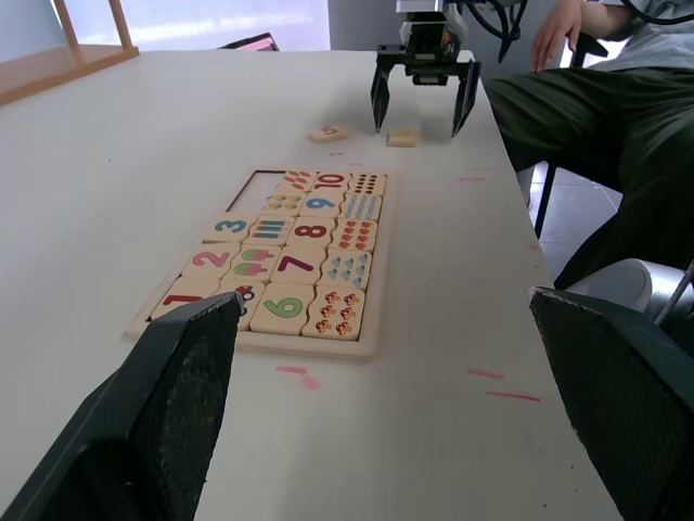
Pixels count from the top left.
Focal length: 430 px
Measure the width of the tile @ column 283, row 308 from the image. Close to 0.03 m.
